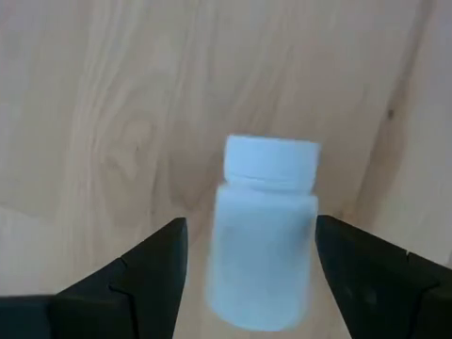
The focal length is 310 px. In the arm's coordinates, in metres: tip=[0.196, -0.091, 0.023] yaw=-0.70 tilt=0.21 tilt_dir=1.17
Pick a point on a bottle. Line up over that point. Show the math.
Bottle: pixel (266, 201)
Going straight down, the gripper lands at: (250, 225)
Gap right in the image ≈ 0.006 m
Gap up in the image ≈ 0.008 m
Image right, in the arm's axes = (cos(yaw), sin(yaw)) = (cos(-0.70), sin(-0.70)) = (0.765, -0.644)
Image up, in the arm's axes = (-sin(yaw), cos(yaw)) = (0.644, 0.765)
Move = gap right * image right + gap up * image up = 0.006 * (0.765, -0.644) + 0.008 * (0.644, 0.765) = (0.010, 0.002) m
Target = tip + move = (0.196, -0.091) + (0.010, 0.002) = (0.206, -0.089) m
Distance to move = sqrt(0.010^2 + 0.002^2) = 0.010 m
Already lined up (within 0.02 m)? 0.010 < 0.02, so yes
